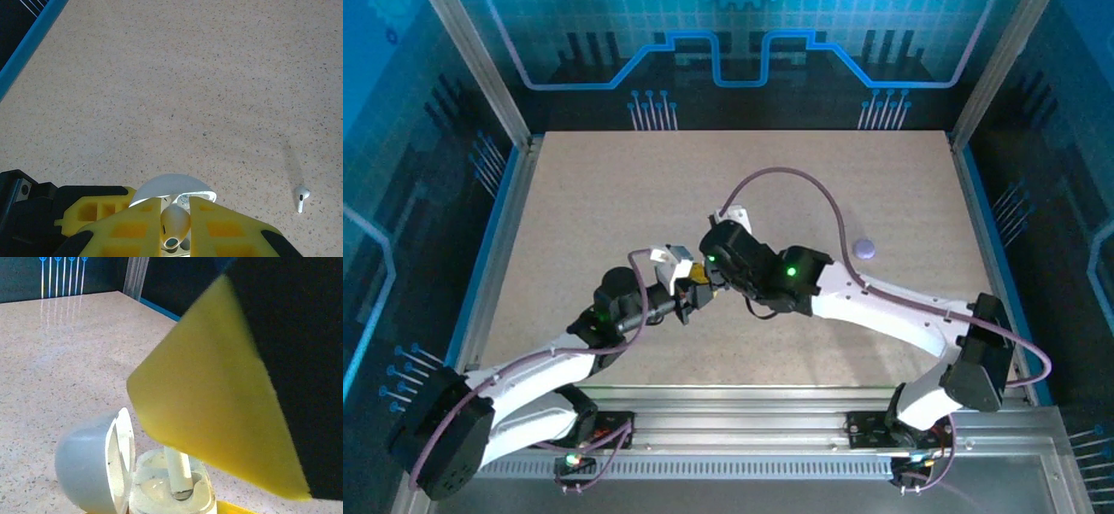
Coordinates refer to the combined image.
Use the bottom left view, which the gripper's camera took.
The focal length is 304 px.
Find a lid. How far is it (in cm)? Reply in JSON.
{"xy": [97, 462], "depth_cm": 6.3}
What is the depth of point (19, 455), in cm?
31.7
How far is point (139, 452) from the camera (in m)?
0.368
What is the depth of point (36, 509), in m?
0.275
